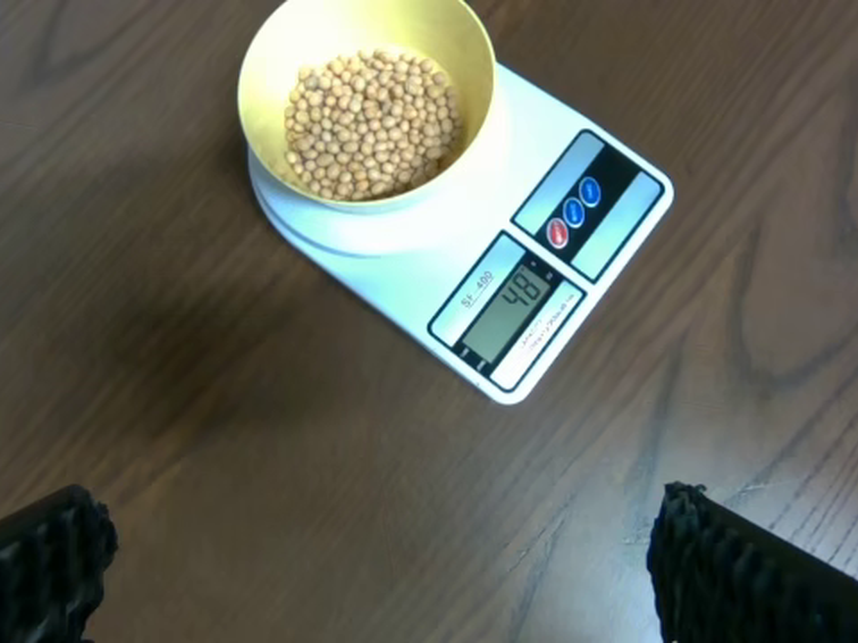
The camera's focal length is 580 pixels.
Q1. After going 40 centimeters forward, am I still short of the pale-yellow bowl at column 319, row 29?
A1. no

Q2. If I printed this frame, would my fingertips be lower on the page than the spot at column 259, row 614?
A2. no

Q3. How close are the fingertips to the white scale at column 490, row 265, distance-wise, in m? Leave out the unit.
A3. 0.224

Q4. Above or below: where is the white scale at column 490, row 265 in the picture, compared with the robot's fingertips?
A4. above

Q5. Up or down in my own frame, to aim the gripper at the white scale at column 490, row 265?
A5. down

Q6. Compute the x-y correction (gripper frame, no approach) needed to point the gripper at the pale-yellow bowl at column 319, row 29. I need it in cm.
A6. left by 3.3, up by 7.6

